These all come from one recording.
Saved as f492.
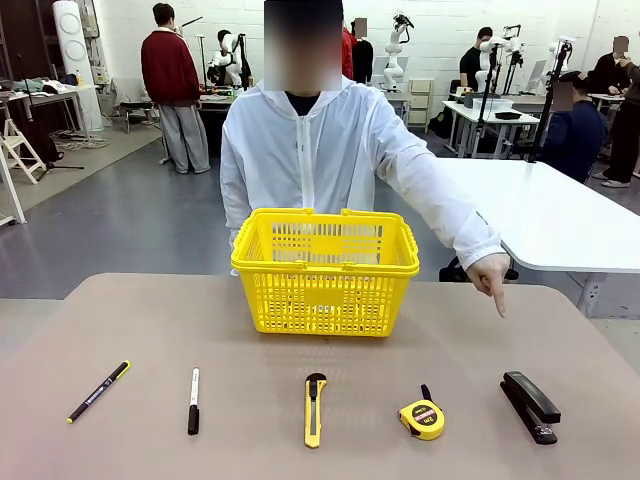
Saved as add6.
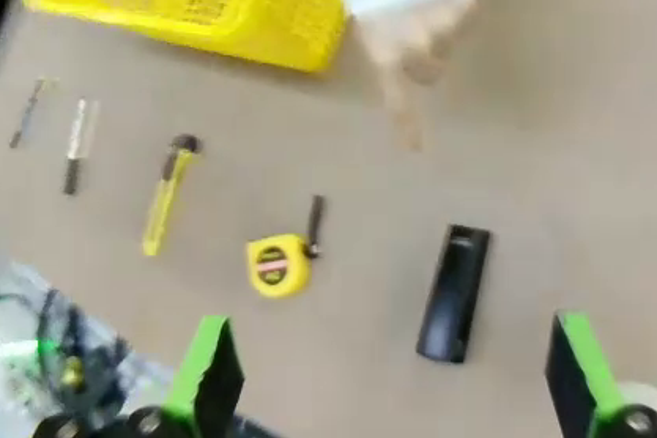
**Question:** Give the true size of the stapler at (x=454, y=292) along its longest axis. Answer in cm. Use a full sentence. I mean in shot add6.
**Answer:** End to end, the stapler at (x=454, y=292) spans about 11.5 cm.

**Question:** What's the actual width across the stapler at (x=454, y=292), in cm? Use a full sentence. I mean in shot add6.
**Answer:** The real-world width of the stapler at (x=454, y=292) is close to 3.8 cm.

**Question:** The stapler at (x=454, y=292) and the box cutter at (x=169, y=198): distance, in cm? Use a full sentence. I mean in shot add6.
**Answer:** Between the stapler at (x=454, y=292) and the box cutter at (x=169, y=198), the distance is 35.7 cm.

